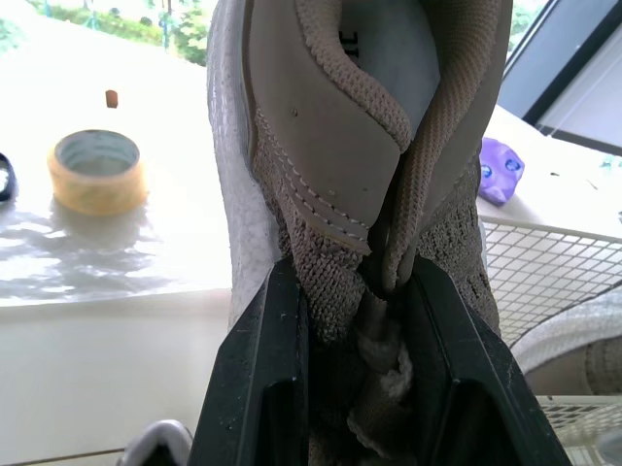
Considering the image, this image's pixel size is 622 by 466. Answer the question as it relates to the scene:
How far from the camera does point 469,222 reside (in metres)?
0.102

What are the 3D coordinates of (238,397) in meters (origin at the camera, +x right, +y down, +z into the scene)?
(-0.011, 0.025, 0.058)

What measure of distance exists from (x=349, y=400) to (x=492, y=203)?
0.560 meters

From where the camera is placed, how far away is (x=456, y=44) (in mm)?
73

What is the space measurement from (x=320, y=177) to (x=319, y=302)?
0.078 feet

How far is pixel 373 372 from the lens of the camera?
7.3 centimetres

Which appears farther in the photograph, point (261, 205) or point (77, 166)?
point (77, 166)

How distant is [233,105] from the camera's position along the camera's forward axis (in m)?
0.100

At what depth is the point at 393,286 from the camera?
74 millimetres

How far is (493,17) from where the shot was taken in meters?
0.070

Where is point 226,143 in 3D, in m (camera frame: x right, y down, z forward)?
(-0.024, -0.025, 0.106)

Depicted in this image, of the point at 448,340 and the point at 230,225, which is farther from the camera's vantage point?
the point at 230,225

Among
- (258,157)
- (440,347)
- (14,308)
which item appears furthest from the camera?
(14,308)

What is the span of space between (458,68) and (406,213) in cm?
3.0

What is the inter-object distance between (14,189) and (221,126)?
0.362 metres

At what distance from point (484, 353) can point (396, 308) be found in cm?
1.9

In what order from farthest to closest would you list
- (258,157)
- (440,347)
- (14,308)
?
(14,308)
(258,157)
(440,347)

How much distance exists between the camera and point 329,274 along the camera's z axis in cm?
7.1

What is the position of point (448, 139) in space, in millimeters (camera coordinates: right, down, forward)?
(25, -17, 70)

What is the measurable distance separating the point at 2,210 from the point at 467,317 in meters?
0.416

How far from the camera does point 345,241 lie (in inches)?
2.68

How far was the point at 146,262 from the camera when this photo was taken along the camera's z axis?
0.359m

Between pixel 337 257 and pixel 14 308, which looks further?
pixel 14 308
